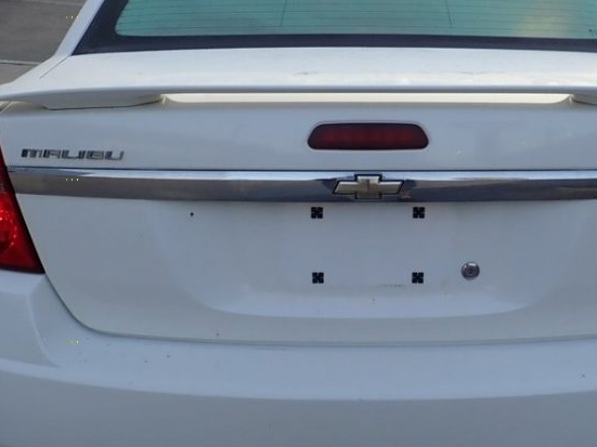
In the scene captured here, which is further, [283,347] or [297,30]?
[297,30]

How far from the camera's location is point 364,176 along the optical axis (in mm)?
1853

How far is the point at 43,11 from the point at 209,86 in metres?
11.1

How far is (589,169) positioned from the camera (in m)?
1.85

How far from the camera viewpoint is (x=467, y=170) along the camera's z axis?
1853 millimetres

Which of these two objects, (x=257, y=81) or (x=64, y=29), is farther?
(x=64, y=29)

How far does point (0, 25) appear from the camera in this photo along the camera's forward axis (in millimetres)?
10899

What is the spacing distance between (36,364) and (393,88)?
101cm

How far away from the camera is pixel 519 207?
1.90 meters

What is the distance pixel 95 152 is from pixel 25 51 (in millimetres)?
8077

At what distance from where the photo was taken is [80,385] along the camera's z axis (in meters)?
1.96

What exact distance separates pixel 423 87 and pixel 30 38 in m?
9.13

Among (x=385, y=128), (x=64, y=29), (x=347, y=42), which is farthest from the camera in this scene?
(x=64, y=29)

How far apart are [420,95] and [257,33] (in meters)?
0.72

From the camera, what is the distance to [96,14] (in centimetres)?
263

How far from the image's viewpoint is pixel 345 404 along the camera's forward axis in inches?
74.1

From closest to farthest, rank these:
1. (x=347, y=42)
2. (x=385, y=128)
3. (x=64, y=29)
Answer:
(x=385, y=128)
(x=347, y=42)
(x=64, y=29)

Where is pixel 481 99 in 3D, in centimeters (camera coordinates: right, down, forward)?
(41, -28, 189)

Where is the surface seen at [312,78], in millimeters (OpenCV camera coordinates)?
(33, -335, 1984)

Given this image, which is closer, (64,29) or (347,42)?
(347,42)

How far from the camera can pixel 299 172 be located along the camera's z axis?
187 cm

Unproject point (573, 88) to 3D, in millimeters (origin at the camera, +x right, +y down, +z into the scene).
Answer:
(607, -299, 1855)

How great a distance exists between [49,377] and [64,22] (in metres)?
10.1
